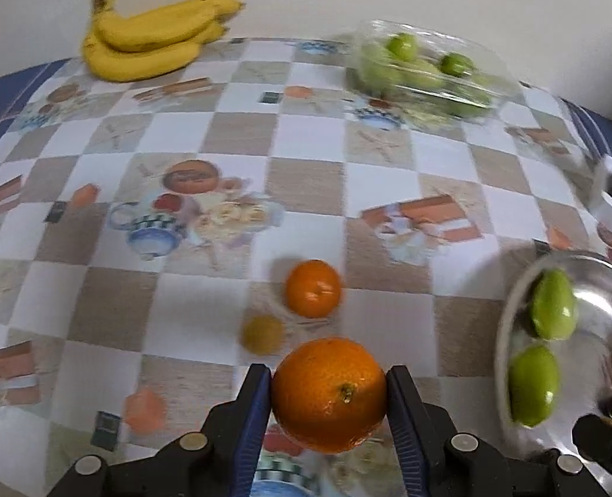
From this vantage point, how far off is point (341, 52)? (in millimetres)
440 millimetres.
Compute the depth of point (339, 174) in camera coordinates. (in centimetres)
30.9 centimetres.
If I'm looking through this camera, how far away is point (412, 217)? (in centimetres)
28.8 centimetres.
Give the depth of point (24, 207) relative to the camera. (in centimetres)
28.0 centimetres.
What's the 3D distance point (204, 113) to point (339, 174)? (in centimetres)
16.1 centimetres.
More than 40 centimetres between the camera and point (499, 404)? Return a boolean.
False
